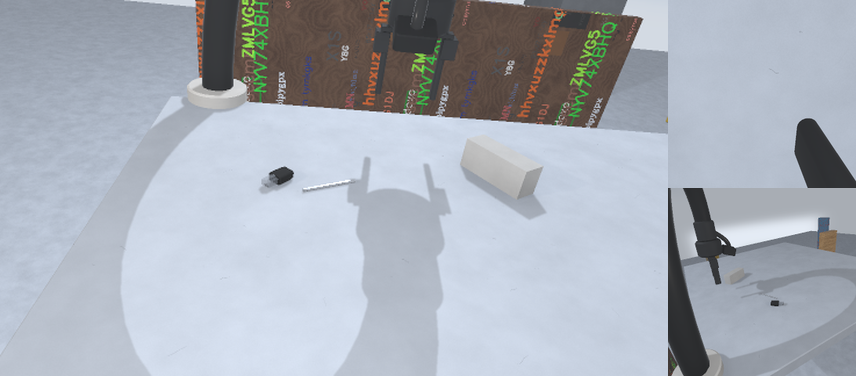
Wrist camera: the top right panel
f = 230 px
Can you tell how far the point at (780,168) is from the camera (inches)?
about 7.3 in
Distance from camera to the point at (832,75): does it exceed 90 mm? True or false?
true
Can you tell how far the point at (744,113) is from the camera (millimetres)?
about 165 mm
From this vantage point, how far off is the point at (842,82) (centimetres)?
about 16.3 cm
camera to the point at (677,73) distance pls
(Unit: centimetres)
about 14.9 cm
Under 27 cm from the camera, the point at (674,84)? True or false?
true
